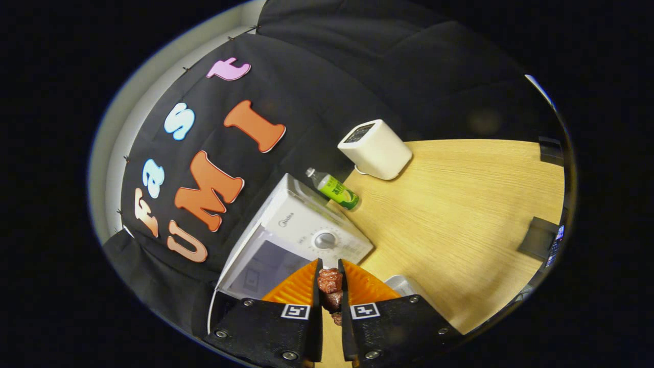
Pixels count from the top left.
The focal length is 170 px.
Which lies at a shorter distance from the camera: the spot at pixel 267,253 or the spot at pixel 376,154?
Answer: the spot at pixel 267,253
The spot at pixel 258,255 or the spot at pixel 260,179, which one's closer?
Answer: the spot at pixel 258,255
So how far away from us is the spot at pixel 363,209 in this picture? Spell it out.
Answer: twenty inches
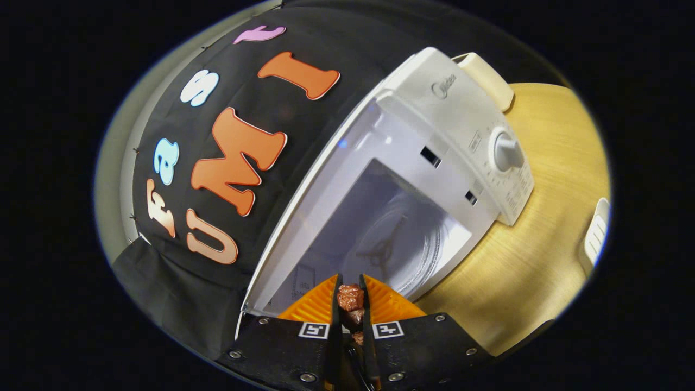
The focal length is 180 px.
Which lies at a shorter distance from the camera: the spot at pixel 466,155 or the spot at pixel 253,224?
Answer: the spot at pixel 466,155
The spot at pixel 295,99 or the spot at pixel 326,294, which one's closer?
Answer: the spot at pixel 326,294
So how far away from us is the spot at pixel 419,302 in this picture? Spell it out.
Answer: nine inches
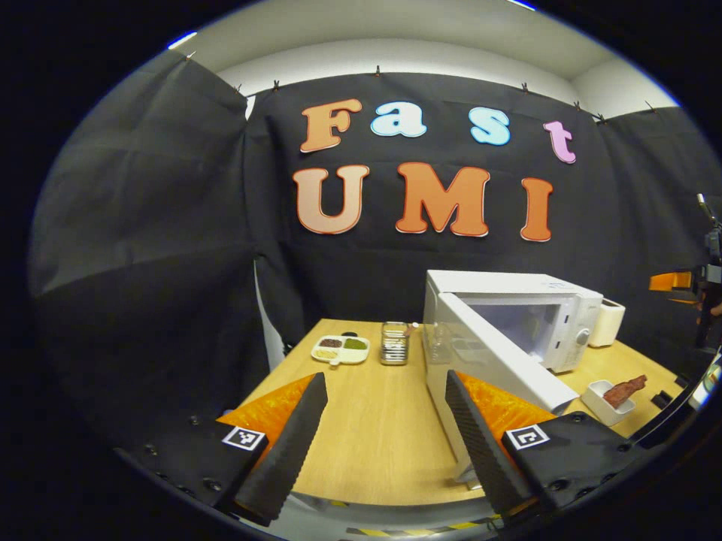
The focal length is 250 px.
Which lies at a shorter distance from the camera: the spot at pixel 324,349 or the spot at pixel 523,265?
Answer: the spot at pixel 324,349
So how far away from us is the spot at pixel 423,128 in this picture? Spell it out.
Answer: thirty-two inches
